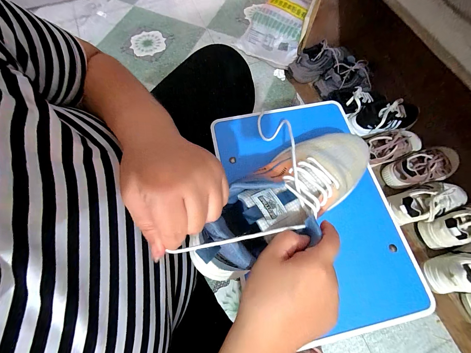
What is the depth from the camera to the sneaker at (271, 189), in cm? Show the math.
Edges: (168, 252), (366, 144)
True size parallel to the image plane ≈ 27.4 cm
Apparent size = √((366 - 168)² + (252 - 144)²) = 226 px
Focal length ≈ 220 px
Distance from the camera = focal length × true size / apparent size = 220 × 27.4 / 226 = 26.7 cm
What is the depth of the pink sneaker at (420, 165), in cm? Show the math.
Edges: (380, 175), (459, 159)
True size parallel to the image plane ≈ 24.8 cm
Apparent size = √((459 - 380)² + (175 - 159)²) = 81 px
Distance from the camera = focal length × true size / apparent size = 220 × 24.8 / 81 = 67.4 cm
